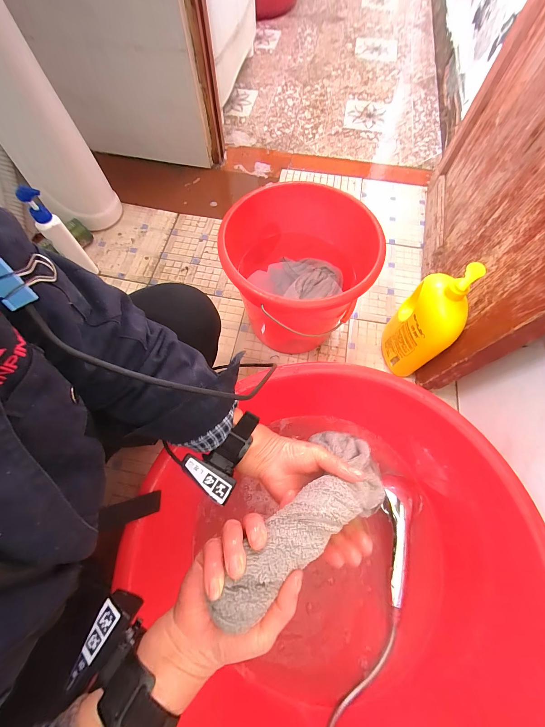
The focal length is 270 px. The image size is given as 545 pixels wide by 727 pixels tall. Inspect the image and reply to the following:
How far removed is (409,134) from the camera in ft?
3.663

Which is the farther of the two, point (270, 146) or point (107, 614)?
point (270, 146)

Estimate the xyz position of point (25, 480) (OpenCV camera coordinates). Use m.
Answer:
(-0.137, 0.065, 0.147)

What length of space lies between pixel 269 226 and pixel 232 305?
233mm

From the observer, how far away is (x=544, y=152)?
0.443m

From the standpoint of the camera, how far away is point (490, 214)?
21.74 inches

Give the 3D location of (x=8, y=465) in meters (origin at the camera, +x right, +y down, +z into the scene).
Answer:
(-0.140, 0.054, 0.141)

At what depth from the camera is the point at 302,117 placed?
115.9cm

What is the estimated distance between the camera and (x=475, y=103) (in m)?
0.753

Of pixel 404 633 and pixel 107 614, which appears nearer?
pixel 107 614

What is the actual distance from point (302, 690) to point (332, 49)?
266.7 centimetres

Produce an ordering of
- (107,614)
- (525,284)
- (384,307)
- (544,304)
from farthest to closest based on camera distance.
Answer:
(384,307) → (525,284) → (544,304) → (107,614)

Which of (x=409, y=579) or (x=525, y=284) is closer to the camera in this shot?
(x=525, y=284)

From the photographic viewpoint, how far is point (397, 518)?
533 mm

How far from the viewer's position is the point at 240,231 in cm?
55.9

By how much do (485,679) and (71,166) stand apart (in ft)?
4.277

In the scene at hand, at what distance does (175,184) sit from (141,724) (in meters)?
1.197

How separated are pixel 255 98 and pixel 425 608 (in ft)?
6.099

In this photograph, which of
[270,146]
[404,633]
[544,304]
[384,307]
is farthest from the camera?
[270,146]

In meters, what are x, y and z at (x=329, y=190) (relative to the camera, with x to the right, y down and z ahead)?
(0.114, -0.348, 0.534)

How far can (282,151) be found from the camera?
103.7 centimetres

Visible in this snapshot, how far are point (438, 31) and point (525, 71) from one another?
176.0 cm

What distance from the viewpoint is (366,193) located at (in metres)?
0.939
